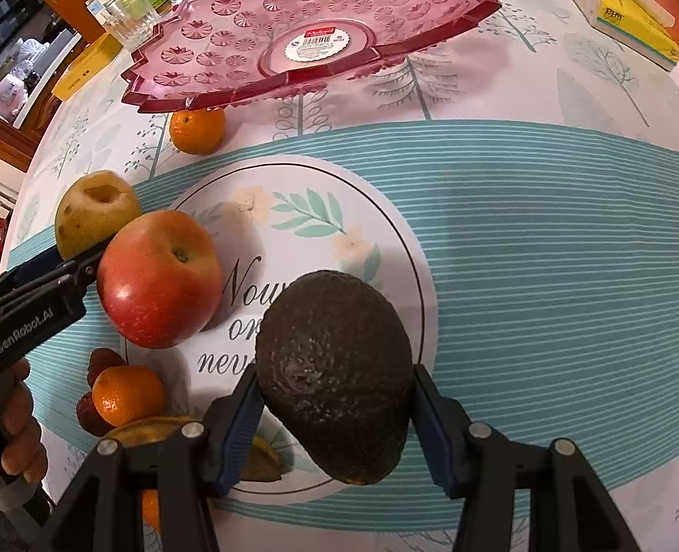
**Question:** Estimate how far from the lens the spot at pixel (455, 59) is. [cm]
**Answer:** About 17.5cm.

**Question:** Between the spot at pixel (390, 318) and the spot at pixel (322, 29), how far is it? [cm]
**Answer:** About 25.6cm.

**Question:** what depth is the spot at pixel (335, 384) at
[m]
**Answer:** About 0.086m.

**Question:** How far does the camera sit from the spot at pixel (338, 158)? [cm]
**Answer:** About 17.0cm.

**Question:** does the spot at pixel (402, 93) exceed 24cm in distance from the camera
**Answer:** No.

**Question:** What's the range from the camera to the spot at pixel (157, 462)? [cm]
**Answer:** About 5.9cm.

